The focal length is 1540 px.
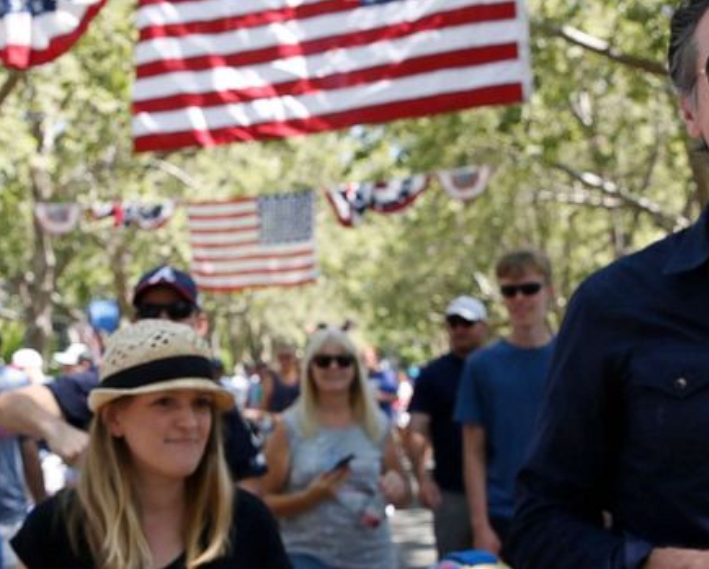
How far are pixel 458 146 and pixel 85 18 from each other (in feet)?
52.3

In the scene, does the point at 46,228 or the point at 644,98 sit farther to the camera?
the point at 46,228

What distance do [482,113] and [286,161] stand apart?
1775 cm

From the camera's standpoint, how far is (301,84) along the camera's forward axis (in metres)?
9.77

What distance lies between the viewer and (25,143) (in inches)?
954

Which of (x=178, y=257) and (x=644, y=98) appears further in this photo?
(x=178, y=257)

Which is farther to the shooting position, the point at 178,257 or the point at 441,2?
the point at 178,257

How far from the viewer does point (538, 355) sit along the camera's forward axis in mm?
6367

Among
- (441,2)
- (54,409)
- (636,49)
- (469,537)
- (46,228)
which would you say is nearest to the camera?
(54,409)

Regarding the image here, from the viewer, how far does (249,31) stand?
987 cm

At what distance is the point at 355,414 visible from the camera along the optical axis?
22.1 ft

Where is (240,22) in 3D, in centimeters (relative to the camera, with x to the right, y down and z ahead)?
(-71, -164, 988)

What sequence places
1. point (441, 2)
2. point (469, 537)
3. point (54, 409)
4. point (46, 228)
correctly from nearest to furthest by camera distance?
point (54, 409)
point (469, 537)
point (441, 2)
point (46, 228)

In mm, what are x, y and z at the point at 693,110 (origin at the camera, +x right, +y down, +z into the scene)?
(502, -257, 2285)

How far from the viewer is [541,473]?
232 centimetres

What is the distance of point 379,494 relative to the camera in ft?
21.1

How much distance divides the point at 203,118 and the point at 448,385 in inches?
140

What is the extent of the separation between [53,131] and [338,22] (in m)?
17.4

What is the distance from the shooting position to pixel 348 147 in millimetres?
40591

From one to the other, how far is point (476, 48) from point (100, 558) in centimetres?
655

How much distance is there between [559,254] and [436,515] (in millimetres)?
43476

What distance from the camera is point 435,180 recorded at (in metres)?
26.7

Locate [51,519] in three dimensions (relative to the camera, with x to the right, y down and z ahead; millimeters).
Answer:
(-635, 492, 3226)
